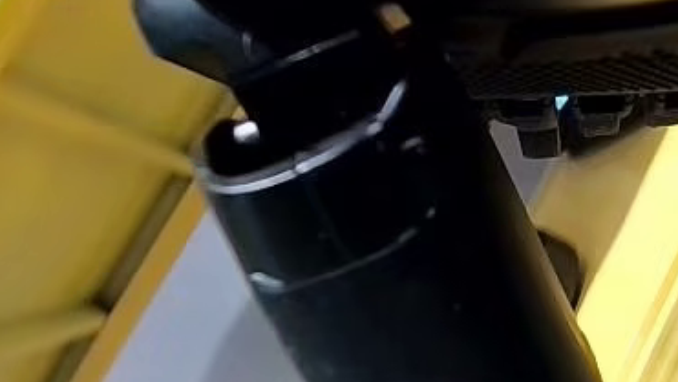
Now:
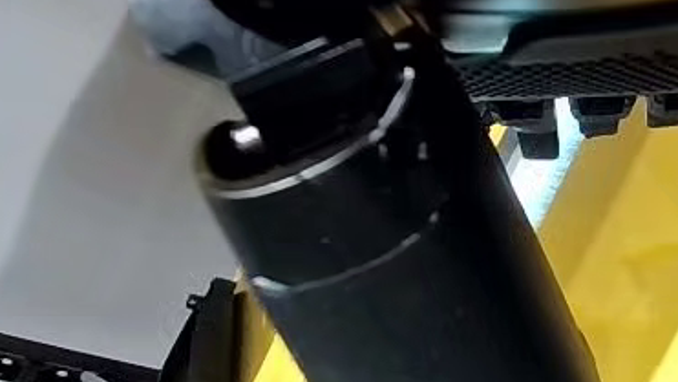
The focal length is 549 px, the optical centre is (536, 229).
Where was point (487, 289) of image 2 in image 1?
on the gripper
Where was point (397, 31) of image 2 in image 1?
on the gripper
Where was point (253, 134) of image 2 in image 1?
on the gripper
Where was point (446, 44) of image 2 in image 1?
on the gripper
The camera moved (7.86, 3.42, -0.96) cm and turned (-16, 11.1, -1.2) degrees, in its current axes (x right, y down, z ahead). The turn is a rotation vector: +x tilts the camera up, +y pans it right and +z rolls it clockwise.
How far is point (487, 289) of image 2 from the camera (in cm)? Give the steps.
Match in image 1: it moves with the camera, so can't triangulate
Estimated depth ≈ 6.6 cm
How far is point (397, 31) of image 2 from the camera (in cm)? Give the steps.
Match in image 1: it moves with the camera, so can't triangulate
Estimated depth ≈ 6.1 cm
